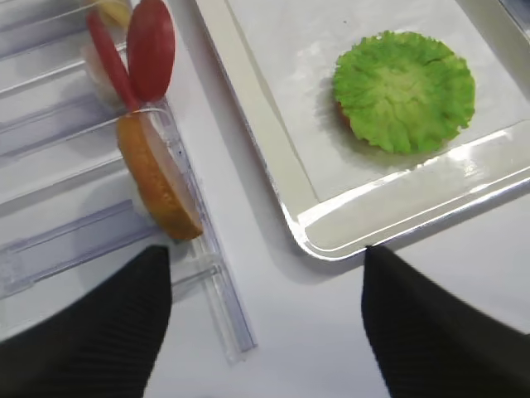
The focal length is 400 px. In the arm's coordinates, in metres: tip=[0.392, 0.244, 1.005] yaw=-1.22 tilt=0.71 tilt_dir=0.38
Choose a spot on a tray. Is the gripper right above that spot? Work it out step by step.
Tray: pixel (346, 199)
Going straight down, the gripper lands at: (272, 302)
Error right in the image ≈ 0.062 m
Error up in the image ≈ 0.080 m
Image right, in the arm's axes = (cos(yaw), sin(yaw)) = (cos(-1.22), sin(-1.22)) = (0.344, -0.939)
Image up, in the arm's axes = (-sin(yaw), cos(yaw)) = (0.939, 0.344)
Move = error right × image right + error up × image up = 0.062 × (0.344, -0.939) + 0.080 × (0.939, 0.344) = (0.096, -0.031) m
Target = tip + move = (0.392, 0.244) + (0.096, -0.031) = (0.488, 0.213) m
Distance to move = √(0.096² + (-0.031)²) = 0.101 m
Lined up (within 0.02 m)? 0.101 ≥ 0.02, so no
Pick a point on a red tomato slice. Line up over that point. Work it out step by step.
Red tomato slice: pixel (151, 32)
Going straight down, the gripper lands at: (272, 302)
Error right in the image ≈ -0.090 m
Error up in the image ≈ 0.199 m
Image right, in the arm's axes = (cos(yaw), sin(yaw)) = (cos(-1.22), sin(-1.22)) = (0.344, -0.939)
Image up, in the arm's axes = (-sin(yaw), cos(yaw)) = (0.939, 0.344)
Move = error right × image right + error up × image up = -0.090 × (0.344, -0.939) + 0.199 × (0.939, 0.344) = (0.156, 0.153) m
Target = tip + move = (0.392, 0.244) + (0.156, 0.153) = (0.548, 0.397) m
Distance to move = √(0.156² + 0.153²) = 0.219 m
Lined up before moving (within 0.02 m)? 0.219 ≥ 0.02, so no
